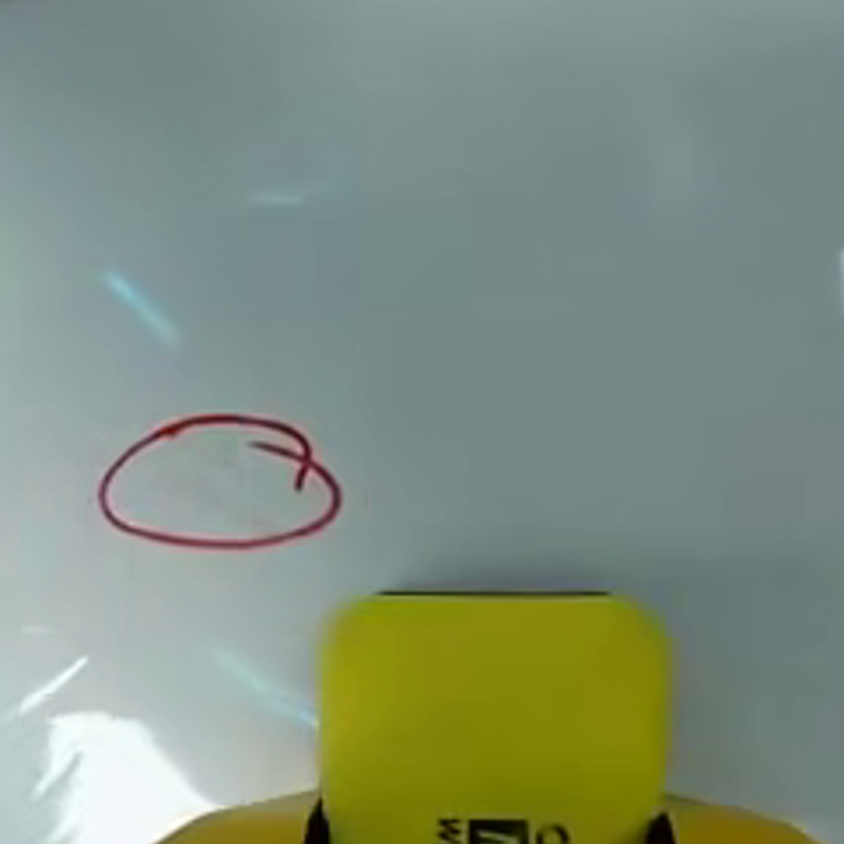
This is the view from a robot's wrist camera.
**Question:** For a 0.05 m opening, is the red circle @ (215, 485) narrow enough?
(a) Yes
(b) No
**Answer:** a

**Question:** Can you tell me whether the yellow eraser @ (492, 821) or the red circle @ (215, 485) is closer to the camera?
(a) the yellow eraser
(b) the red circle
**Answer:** a

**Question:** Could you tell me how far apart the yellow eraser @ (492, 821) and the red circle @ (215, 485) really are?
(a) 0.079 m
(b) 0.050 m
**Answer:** a

